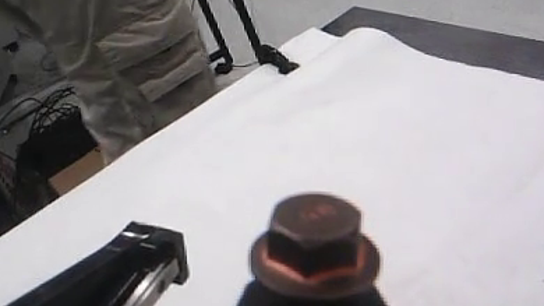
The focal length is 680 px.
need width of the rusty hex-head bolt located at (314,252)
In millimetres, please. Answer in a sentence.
The rusty hex-head bolt located at (314,252) measures 19 mm across.
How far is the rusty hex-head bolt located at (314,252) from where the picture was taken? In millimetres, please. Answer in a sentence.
Relative to the camera, the rusty hex-head bolt located at (314,252) sits at a depth of 99 mm.
